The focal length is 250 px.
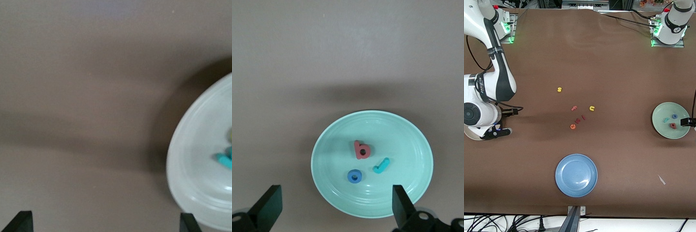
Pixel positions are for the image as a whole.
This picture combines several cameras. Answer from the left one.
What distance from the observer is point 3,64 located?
22.9 centimetres

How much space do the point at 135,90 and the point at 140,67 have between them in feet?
0.073

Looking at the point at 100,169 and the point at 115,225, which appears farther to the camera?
the point at 115,225

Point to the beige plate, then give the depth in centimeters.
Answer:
(194,184), 26.8 centimeters

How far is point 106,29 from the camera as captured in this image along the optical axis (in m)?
0.215

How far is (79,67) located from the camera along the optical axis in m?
0.229

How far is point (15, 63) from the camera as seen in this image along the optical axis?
229mm

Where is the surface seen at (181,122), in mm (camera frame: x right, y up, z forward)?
(57, -6, 217)

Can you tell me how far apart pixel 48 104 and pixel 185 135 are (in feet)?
0.448

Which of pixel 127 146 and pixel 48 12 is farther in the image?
pixel 127 146

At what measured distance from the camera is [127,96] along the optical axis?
0.238 metres

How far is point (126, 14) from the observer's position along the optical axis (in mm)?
210

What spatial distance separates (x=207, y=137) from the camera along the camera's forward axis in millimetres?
248

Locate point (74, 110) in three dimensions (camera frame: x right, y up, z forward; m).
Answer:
(-0.040, 0.005, 0.246)

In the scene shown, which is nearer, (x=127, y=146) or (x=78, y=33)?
(x=78, y=33)

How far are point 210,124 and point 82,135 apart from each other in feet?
0.421

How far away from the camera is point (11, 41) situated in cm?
22.1

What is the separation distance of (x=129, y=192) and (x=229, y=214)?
120 millimetres
